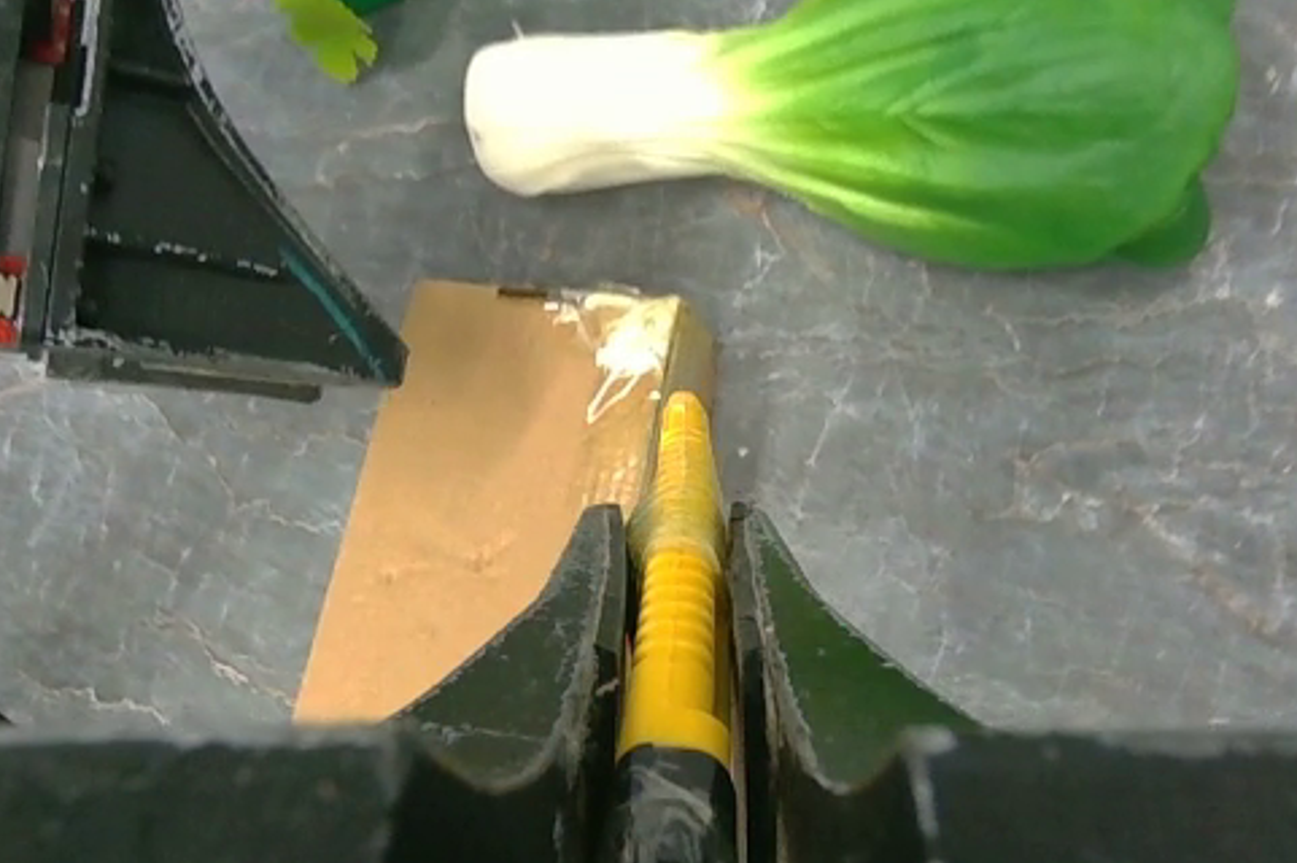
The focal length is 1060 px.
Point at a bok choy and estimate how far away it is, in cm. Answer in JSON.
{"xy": [972, 84], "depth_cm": 28.3}
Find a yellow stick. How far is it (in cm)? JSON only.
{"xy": [683, 467], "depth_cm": 15.2}
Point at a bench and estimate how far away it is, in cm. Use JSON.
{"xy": [1241, 516], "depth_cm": 29.6}
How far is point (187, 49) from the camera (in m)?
0.233
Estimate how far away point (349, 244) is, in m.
0.415
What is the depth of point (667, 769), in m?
0.087
